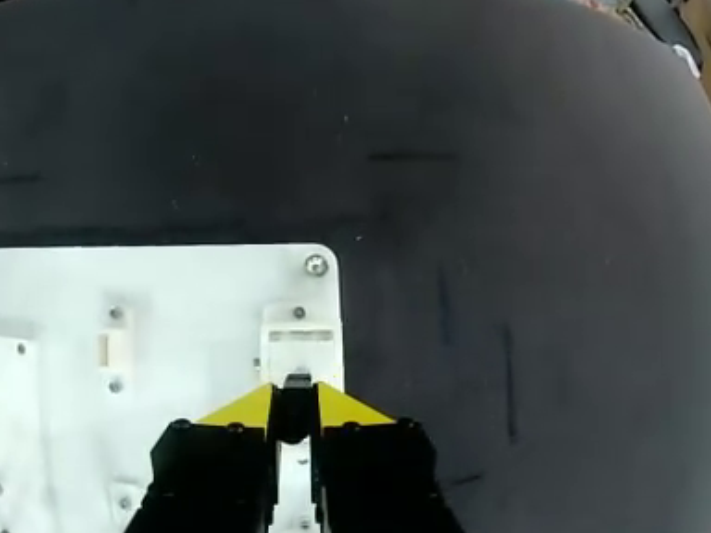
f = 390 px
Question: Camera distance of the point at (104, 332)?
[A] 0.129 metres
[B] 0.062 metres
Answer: [A] 0.129 metres

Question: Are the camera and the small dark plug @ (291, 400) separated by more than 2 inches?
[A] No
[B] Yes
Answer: [B] Yes

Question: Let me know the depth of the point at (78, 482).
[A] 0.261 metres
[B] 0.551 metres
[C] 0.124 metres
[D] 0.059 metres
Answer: [C] 0.124 metres

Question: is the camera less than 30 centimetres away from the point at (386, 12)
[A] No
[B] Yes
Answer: [B] Yes

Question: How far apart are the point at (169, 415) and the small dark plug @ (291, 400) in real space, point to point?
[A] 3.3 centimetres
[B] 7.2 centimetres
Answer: [B] 7.2 centimetres

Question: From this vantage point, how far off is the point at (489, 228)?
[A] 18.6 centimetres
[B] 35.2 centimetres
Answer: [A] 18.6 centimetres

